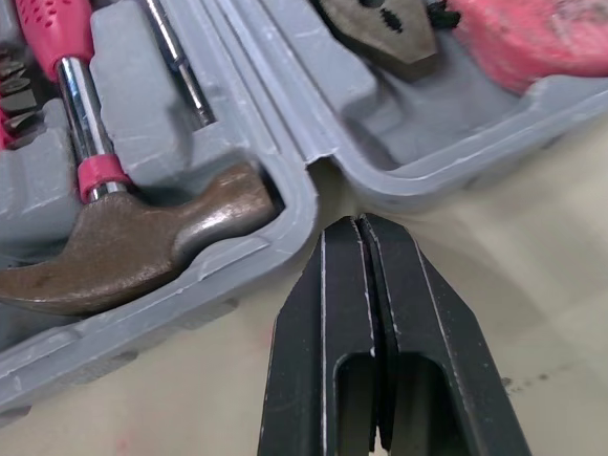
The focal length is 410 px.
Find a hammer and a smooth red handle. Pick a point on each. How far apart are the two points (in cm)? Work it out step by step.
Hammer: pixel (127, 246), depth ≈ 9.0 cm
Smooth red handle: pixel (52, 2), depth ≈ 12.8 cm
Difference across the image ≈ 8.4 cm
Depth difference = 12.8 - 9.0 = 3.8 cm
Distance = √(difference across the image² + depth difference²) = √(8.4² + 3.8²) = 9.2 cm
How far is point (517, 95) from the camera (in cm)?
10.4
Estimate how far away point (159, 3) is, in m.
0.126
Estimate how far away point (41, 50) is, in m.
0.120
